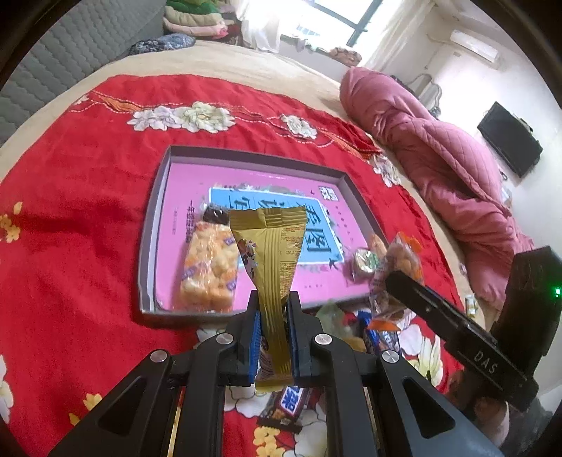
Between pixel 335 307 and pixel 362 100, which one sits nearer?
pixel 335 307

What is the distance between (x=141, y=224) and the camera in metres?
0.20

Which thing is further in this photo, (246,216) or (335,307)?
(335,307)

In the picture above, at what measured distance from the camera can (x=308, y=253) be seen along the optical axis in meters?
0.26

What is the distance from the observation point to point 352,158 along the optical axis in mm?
478

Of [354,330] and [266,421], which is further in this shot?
[354,330]

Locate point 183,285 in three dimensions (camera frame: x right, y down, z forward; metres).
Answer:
(-0.074, 0.035, 0.158)

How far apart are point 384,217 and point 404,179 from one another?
0.38m

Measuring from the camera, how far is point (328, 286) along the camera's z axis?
0.24 m

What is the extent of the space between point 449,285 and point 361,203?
0.30 m

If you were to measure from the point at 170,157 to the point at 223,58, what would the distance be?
35.47 inches

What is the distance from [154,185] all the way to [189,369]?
20.2 centimetres

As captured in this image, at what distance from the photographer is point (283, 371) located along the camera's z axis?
108mm

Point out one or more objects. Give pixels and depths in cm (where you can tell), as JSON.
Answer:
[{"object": "chocolate bar", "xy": [292, 404], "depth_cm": 14.6}, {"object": "pink quilt", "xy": [439, 148], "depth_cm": 51.7}, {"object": "red flowered cloth", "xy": [77, 218]}, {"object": "pink-floored box", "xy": [246, 156], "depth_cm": 30.3}, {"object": "gold snack packet", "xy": [274, 253], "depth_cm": 10.3}, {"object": "orange puffed-snack bag", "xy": [207, 271], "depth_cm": 17.2}]

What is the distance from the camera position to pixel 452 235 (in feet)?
1.79

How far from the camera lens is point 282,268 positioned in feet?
0.33

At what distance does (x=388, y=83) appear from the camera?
1.888 feet

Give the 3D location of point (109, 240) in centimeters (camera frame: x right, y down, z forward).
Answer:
(-17.3, 0.0, 17.5)
